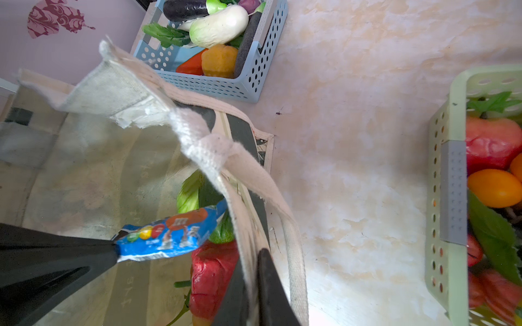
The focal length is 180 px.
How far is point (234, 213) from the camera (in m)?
0.084
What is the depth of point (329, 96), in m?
0.292
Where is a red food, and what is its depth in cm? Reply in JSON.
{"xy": [214, 258], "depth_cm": 18.4}
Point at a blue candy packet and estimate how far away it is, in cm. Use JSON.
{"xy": [174, 235], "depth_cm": 13.0}
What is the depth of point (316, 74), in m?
0.310
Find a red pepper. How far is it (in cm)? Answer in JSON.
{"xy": [191, 67], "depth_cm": 38.4}
